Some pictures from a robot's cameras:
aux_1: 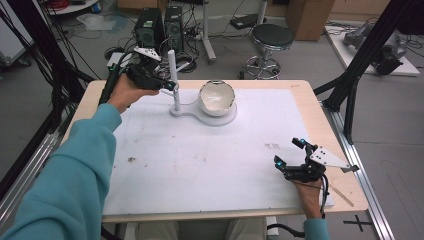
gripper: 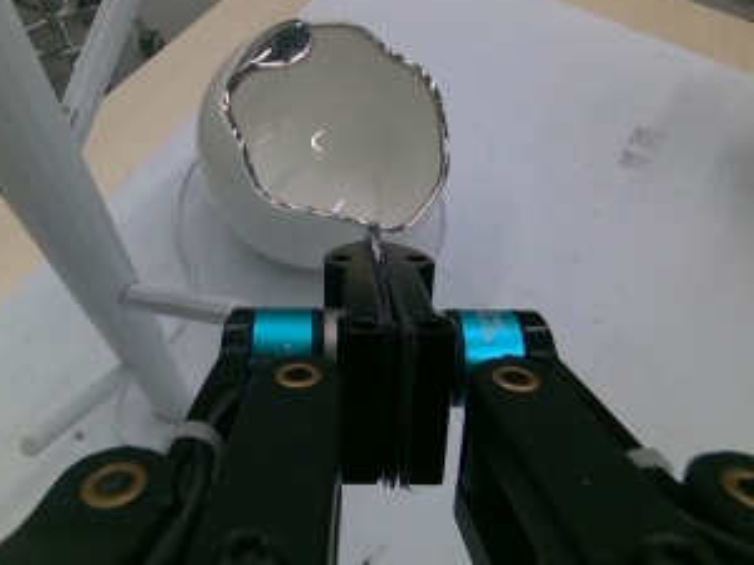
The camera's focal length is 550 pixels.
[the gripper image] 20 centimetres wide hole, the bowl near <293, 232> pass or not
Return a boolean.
true
